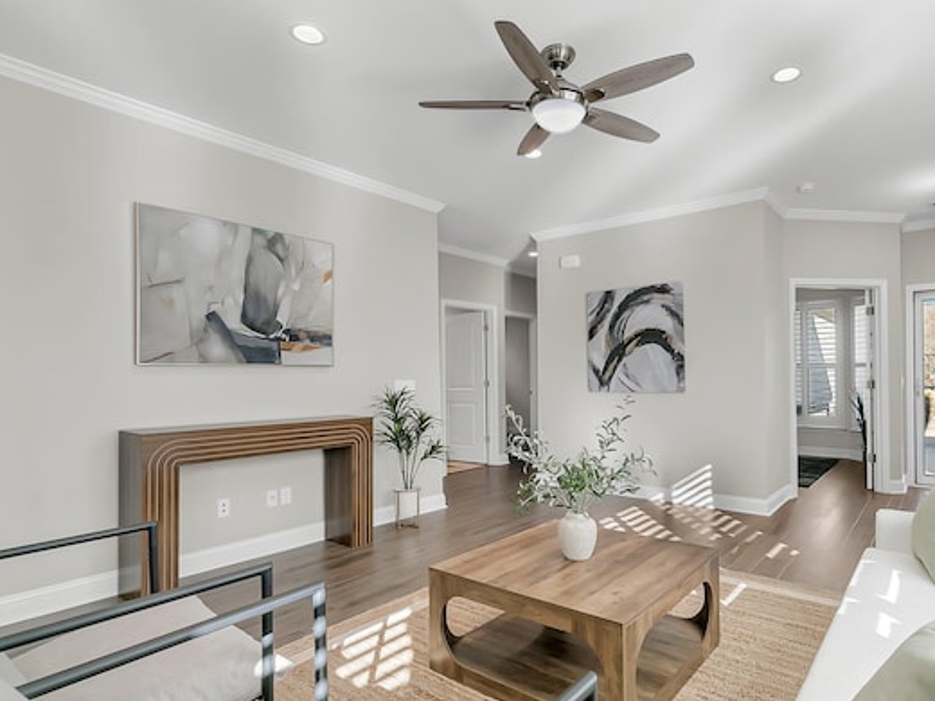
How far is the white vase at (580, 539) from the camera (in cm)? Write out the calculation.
Endpoints: (577, 513), (577, 562)
True size ≈ 19.0 cm
Size in pixels = 562 − 513 = 49 px
Focal length ≈ 570 px
Distance from the camera = focal length × true size ÷ size in pixels = 570 × 19.0 ÷ 49 = 221.0 cm
